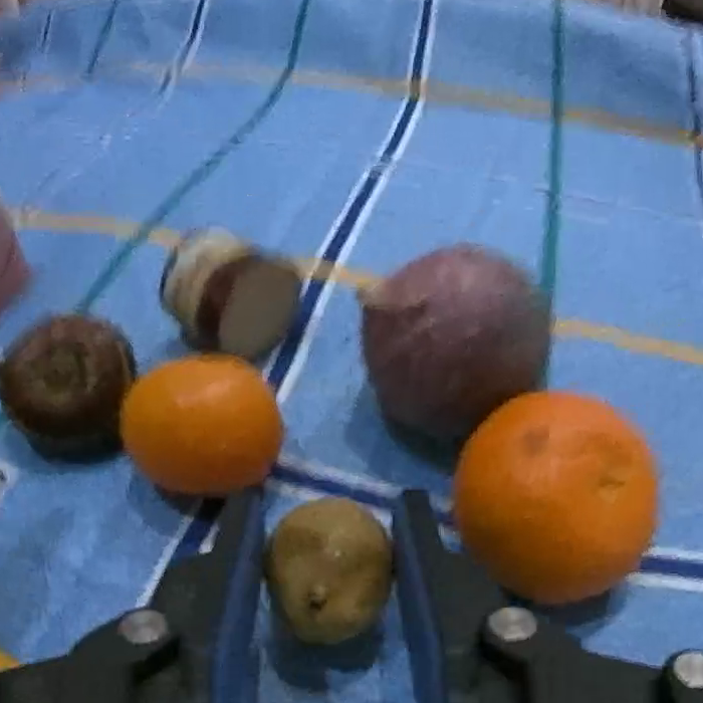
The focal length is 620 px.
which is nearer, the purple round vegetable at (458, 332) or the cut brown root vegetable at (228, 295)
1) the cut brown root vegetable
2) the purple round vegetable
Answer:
2) the purple round vegetable
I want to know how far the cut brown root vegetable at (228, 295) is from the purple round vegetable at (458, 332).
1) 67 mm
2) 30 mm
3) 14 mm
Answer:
1) 67 mm
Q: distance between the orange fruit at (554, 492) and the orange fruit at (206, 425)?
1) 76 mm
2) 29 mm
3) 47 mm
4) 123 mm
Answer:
1) 76 mm
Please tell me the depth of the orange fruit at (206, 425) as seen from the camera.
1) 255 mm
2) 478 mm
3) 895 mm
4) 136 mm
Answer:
4) 136 mm
